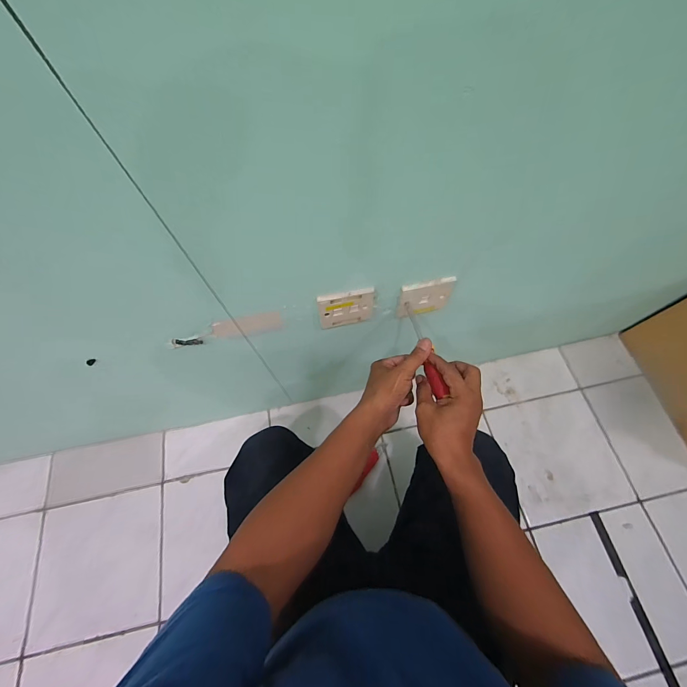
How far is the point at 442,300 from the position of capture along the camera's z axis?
0.522m

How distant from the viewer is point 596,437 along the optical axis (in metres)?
0.887

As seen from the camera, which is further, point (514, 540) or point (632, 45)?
point (632, 45)

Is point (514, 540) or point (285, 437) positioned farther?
point (285, 437)

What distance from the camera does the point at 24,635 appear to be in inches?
28.89

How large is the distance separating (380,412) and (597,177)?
0.907 meters

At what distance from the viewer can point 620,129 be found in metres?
0.763

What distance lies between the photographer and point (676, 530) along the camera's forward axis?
82.2cm

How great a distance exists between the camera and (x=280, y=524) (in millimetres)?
339

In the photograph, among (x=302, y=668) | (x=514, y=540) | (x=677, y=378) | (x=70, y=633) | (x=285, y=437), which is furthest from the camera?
(x=677, y=378)

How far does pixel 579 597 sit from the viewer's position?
2.518ft

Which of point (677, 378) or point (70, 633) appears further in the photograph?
point (677, 378)

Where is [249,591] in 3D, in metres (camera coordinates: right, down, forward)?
(-0.088, 0.230, 0.294)

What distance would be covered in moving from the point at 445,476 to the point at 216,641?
272mm

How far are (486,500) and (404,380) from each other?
17.0 cm

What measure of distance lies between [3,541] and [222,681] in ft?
3.291

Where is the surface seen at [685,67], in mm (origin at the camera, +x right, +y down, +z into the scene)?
(688, -554, 635)

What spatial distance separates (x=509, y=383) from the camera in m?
0.965

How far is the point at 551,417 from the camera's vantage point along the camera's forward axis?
0.924 m

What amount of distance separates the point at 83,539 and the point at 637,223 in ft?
5.378

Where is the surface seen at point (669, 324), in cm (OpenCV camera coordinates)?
(103.5, -6.1, 100.3)

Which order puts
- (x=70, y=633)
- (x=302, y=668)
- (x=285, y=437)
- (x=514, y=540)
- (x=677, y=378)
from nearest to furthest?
(x=302, y=668) < (x=514, y=540) < (x=285, y=437) < (x=70, y=633) < (x=677, y=378)

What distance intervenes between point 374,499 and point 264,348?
51.5 centimetres
